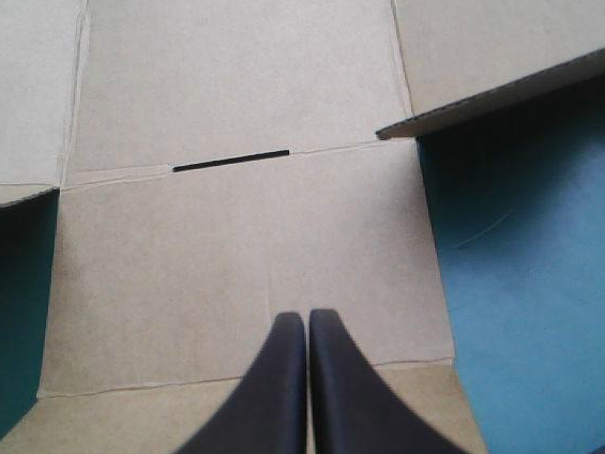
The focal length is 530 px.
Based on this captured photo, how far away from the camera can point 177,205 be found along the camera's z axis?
248 millimetres

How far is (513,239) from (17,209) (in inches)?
9.13

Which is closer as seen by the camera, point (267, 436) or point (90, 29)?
point (267, 436)

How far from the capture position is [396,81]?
9.98 inches

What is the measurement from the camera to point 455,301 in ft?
0.71

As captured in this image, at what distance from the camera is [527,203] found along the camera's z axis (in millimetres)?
225

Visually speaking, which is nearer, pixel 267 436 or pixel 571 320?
pixel 267 436

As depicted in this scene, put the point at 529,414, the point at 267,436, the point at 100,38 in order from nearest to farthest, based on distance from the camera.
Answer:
the point at 267,436, the point at 529,414, the point at 100,38

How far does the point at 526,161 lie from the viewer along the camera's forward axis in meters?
0.23

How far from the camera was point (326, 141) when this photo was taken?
248mm

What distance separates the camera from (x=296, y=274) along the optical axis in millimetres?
231

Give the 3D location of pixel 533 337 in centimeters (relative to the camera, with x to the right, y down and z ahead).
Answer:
(9.0, 4.3, 20.9)

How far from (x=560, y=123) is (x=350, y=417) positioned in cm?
20.3

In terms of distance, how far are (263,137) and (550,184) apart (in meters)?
0.13

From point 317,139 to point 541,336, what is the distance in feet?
0.41

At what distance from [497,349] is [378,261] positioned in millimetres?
57

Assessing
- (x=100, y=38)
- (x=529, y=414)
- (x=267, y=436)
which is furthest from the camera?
(x=100, y=38)

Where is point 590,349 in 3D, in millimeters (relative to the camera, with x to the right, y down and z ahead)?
(109, 46, 205)

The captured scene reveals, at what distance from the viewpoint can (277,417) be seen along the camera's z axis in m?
0.08

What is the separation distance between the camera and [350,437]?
0.232 ft

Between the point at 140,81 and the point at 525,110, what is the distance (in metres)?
0.19

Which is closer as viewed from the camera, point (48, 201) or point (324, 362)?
point (324, 362)

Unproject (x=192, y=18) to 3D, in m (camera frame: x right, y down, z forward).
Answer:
(-0.058, -0.111, 0.279)
